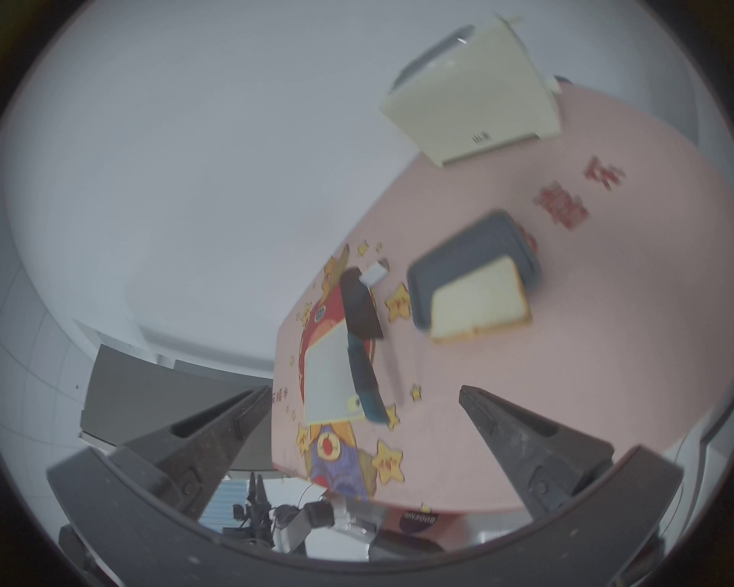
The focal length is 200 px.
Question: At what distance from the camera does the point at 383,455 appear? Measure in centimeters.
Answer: Its depth is about 23.2 cm.

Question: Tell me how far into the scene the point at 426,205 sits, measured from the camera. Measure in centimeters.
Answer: The camera is 32.3 cm from the point at 426,205.

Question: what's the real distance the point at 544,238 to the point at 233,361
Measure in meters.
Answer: Roughly 1.516 m in a straight line.

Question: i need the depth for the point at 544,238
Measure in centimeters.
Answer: 15.8 cm or so.

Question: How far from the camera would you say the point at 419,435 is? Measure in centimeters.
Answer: About 20.5 cm from the camera.

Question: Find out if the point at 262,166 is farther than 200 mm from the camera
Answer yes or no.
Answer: Yes.

